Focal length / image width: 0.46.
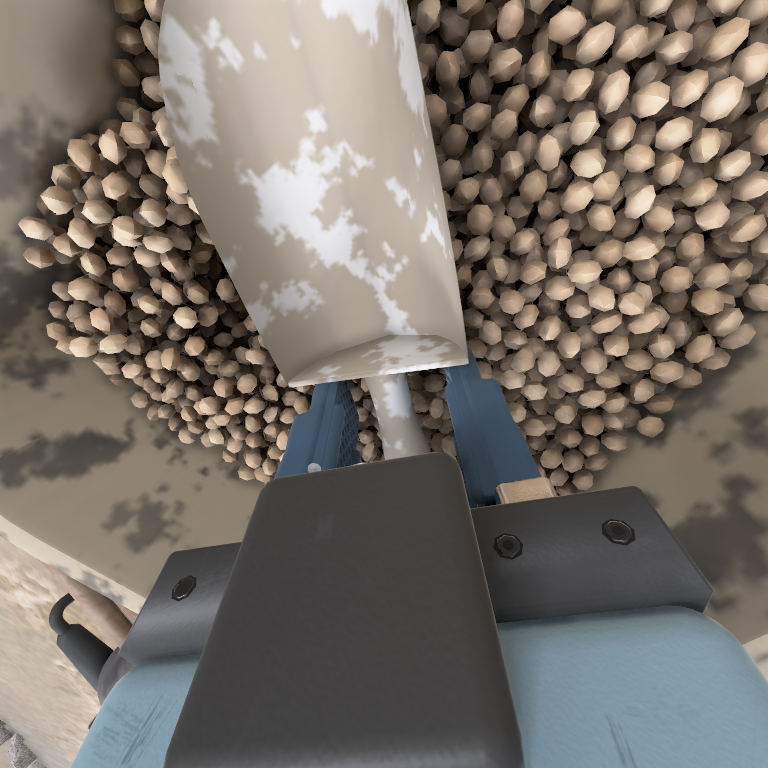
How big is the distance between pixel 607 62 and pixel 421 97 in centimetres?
8.2

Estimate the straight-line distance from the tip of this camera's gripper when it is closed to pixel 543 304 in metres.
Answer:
0.066

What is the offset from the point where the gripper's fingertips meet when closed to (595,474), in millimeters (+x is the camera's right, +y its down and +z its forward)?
(91, 42, 13)

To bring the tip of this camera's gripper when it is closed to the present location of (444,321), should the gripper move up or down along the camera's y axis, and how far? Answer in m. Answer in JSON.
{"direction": "up", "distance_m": 0.022}

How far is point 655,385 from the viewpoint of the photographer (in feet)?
0.496

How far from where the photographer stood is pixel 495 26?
0.125 metres

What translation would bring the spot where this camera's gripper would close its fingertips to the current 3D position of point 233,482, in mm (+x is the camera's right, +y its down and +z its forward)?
(-93, 57, 56)

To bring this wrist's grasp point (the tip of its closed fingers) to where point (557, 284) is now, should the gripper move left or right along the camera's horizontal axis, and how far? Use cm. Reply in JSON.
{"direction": "right", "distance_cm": 5.7}

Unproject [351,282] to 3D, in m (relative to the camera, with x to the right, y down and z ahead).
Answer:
(-0.013, -0.040, 0.148)

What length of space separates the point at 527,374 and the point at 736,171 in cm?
9.0

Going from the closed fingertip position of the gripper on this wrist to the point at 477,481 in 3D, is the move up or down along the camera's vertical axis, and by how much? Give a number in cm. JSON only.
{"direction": "down", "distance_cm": 2.4}

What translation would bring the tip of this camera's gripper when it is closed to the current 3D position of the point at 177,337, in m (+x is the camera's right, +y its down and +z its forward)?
(-0.103, -0.021, 0.016)

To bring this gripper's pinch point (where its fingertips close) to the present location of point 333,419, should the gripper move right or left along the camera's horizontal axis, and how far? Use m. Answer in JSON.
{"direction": "left", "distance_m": 0.023}

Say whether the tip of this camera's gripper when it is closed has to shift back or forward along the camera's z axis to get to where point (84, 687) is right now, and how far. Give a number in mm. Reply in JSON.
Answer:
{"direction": "forward", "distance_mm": 384}

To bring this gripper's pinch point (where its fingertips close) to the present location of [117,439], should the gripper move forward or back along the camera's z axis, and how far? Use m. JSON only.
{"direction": "forward", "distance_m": 0.042}

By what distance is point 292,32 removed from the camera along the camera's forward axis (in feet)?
0.368

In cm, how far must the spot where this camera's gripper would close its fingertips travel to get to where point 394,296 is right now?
3.6

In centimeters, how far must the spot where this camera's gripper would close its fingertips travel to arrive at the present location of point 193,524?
13.1

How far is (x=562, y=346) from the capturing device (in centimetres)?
14.5

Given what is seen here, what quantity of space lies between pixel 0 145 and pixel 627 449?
10.38 inches
